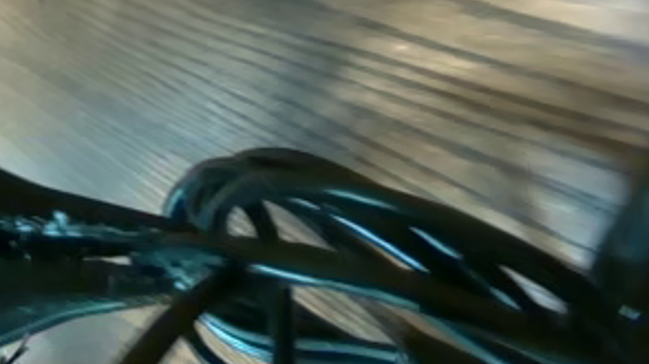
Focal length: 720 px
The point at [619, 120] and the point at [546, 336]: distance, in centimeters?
Just about 3.9 cm.
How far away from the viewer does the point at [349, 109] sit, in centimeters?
Close to 17.9 cm.
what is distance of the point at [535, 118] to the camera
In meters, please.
The point at [535, 118] sits about 0.144 m away.
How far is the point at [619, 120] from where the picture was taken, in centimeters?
Somewhere near 13.3 cm.
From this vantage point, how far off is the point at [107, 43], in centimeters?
That's 25.8 cm.
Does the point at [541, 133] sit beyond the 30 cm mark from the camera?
No.
